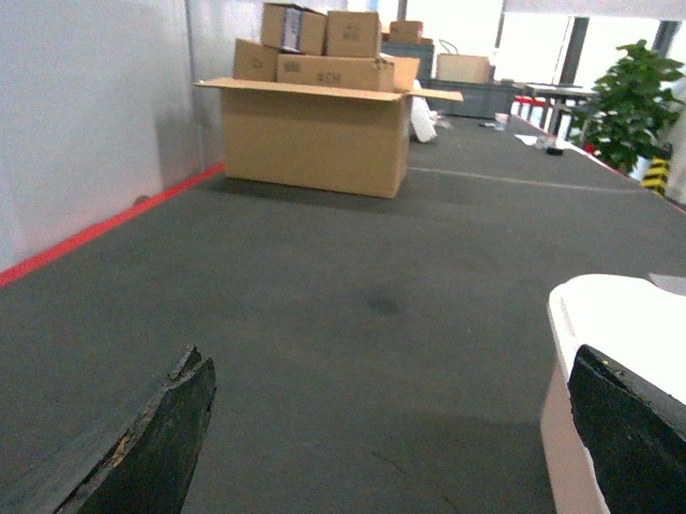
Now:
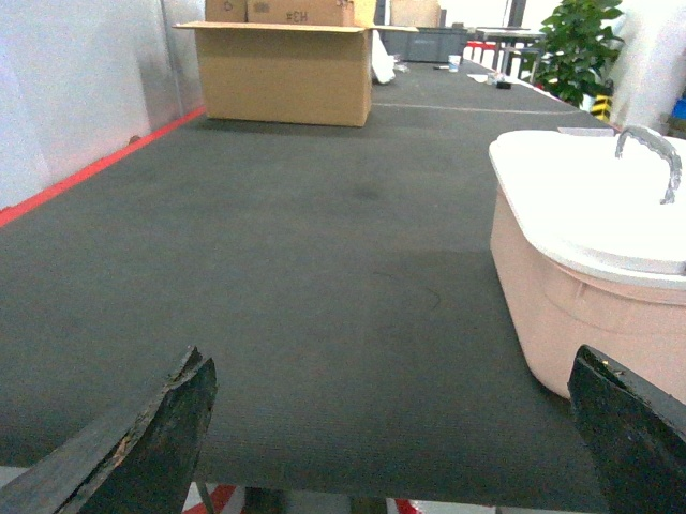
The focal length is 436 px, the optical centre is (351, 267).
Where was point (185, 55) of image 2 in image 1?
[212, 106]
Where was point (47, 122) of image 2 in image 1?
[30, 189]
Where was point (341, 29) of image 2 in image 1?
[376, 96]
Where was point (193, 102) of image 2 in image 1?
[215, 157]
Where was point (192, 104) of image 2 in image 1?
[214, 159]
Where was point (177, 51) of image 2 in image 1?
[203, 102]
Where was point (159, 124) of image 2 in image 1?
[173, 181]
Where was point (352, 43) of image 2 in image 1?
[387, 111]
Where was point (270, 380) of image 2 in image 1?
out of view
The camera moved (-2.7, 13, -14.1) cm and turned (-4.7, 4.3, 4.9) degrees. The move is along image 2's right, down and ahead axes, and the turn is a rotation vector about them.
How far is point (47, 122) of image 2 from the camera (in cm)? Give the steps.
Match in image 1: (30, 189)
Lens distortion: small
With the camera's turn undone = (30, 189) rotated by (4.7, -4.3, -4.9) degrees = (-37, 177)
Parallax in x = -37 − 47 = -84 px
Pixels from centre = -37 − 351 = -388 px
Depth = (focal length × move right − pixels from centre × move ahead) ÷ parallax = (436 × (-2.7) − (-388) × (-14.1)) ÷ (-84) = (-1177.2 − 5470.8) ÷ (-84) = -6648 ÷ (-84) = 79.1 cm
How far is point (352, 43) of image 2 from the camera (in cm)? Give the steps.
Match in image 1: (387, 111)
Lens distortion: small
With the camera's turn undone = (387, 111) rotated by (4.7, -4.3, -4.9) degrees = (339, 69)
Parallax in y = 69 − 43 = 26 px
Pixels from centre = 69 − 267 = -198 px
Depth = (focal length × move down − pixels from centre × move ahead) ÷ parallax = (436 × 13 − (-198) × (-14.1)) ÷ 26 = (5668 − 2791.8) ÷ 26 = 2876.2 ÷ 26 = 110.6 cm
